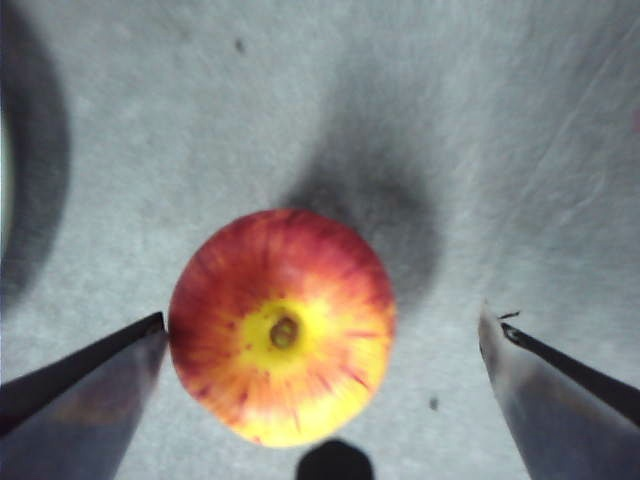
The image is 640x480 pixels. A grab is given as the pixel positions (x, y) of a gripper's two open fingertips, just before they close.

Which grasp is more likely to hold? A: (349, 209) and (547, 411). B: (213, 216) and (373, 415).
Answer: B

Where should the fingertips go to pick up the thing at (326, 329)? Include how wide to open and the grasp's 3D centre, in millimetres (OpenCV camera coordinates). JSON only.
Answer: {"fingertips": [[215, 207], [384, 413]], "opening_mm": 90, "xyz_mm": [-10, 24, 153]}

